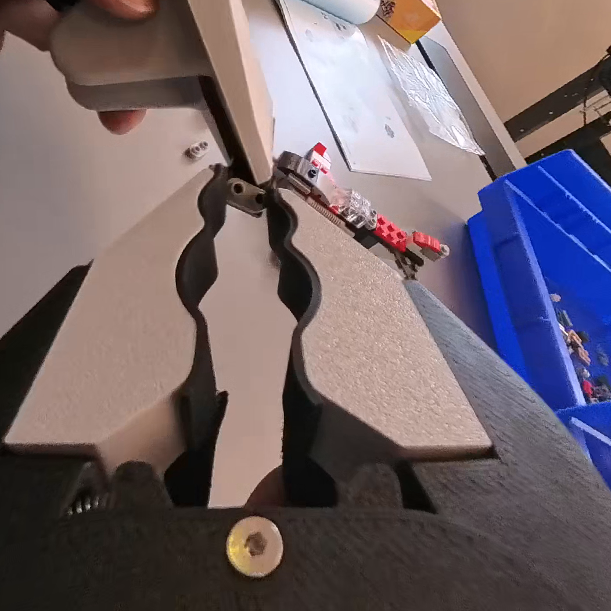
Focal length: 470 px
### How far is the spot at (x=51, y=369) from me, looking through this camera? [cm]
Close to 7 centimetres.

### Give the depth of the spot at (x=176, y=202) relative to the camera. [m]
Maybe 0.11 metres.

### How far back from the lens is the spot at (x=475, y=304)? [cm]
About 40 centimetres from the camera.

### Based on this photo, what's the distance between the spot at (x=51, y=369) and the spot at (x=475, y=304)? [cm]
Somewhere around 37 centimetres.

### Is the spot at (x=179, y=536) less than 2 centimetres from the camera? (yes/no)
No.

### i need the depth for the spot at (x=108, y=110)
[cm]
Roughly 15 centimetres.

